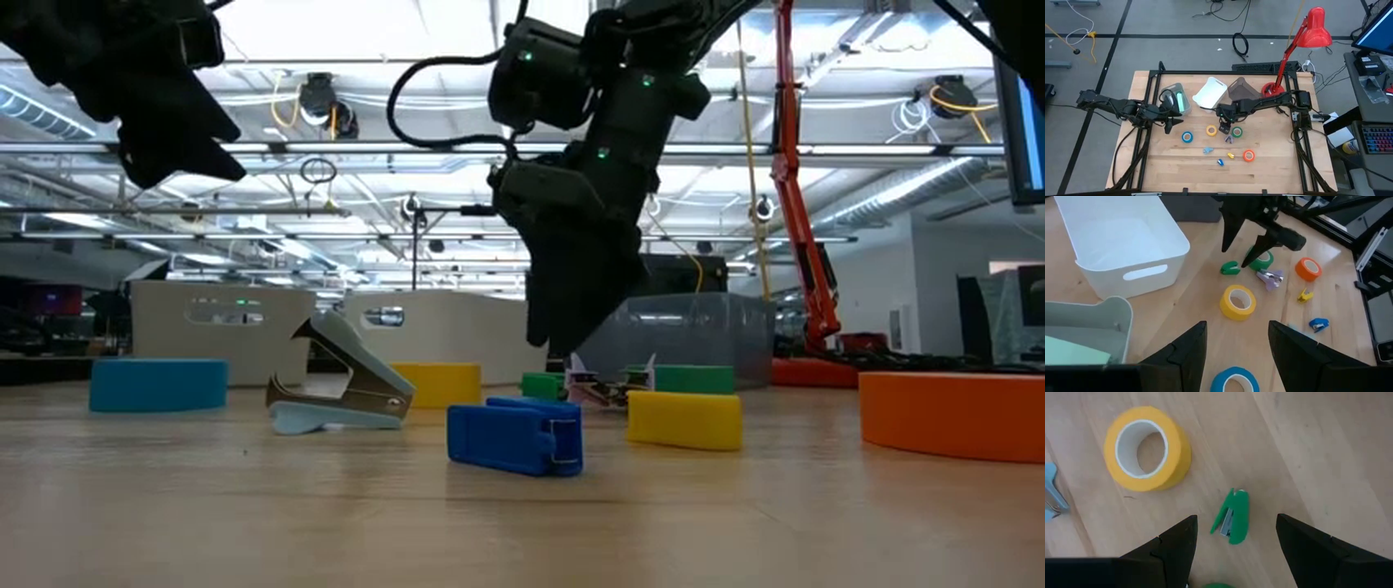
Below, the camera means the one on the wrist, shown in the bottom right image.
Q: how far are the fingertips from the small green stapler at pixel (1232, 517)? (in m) Roughly 0.020 meters.
